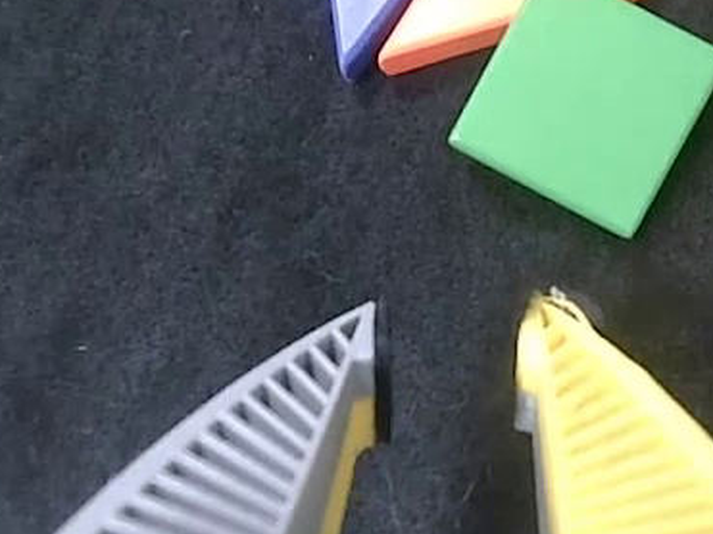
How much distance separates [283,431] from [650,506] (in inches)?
1.64

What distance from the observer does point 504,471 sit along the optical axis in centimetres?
14.8

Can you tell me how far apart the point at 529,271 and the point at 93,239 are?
3.21 inches

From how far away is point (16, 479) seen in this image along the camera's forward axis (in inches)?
6.53

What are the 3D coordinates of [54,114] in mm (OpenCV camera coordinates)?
(-59, -30, 174)

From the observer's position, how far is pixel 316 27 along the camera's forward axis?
0.165 metres

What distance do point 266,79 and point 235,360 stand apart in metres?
0.053

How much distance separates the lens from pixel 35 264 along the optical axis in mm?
171

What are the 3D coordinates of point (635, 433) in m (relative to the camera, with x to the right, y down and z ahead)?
(0.033, 0.020, 0.103)

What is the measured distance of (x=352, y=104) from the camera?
0.530 ft

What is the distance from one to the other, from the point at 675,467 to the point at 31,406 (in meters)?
0.117

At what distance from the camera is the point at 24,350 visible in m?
0.169

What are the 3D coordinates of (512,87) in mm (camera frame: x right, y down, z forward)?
(26, -30, 142)

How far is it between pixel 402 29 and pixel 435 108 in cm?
1.5

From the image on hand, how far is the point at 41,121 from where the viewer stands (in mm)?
174

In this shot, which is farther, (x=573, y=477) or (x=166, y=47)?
(x=166, y=47)

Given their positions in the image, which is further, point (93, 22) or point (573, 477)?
point (93, 22)

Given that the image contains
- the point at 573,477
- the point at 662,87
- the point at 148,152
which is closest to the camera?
the point at 573,477

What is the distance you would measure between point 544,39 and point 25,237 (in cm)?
10.3

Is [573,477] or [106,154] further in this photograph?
[106,154]

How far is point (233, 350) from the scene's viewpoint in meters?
0.161

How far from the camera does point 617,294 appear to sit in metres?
0.148

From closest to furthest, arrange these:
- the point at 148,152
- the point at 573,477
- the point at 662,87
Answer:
1. the point at 573,477
2. the point at 662,87
3. the point at 148,152
